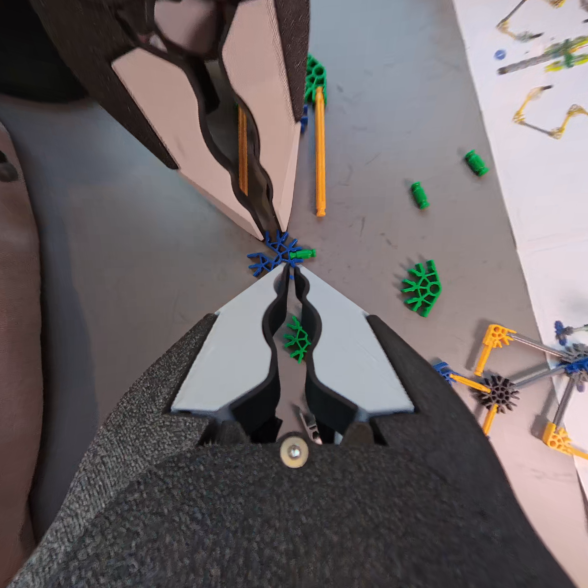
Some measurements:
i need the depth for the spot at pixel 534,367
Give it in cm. Approx. 16.0 cm.
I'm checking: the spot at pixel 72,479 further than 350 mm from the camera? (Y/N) N.
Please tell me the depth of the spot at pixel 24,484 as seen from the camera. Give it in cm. Approx. 15.7 cm.
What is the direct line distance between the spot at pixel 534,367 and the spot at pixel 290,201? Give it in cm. Approx. 19.0 cm.
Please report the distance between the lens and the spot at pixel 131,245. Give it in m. Approx. 0.180 m.
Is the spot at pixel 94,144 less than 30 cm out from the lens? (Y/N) Y.
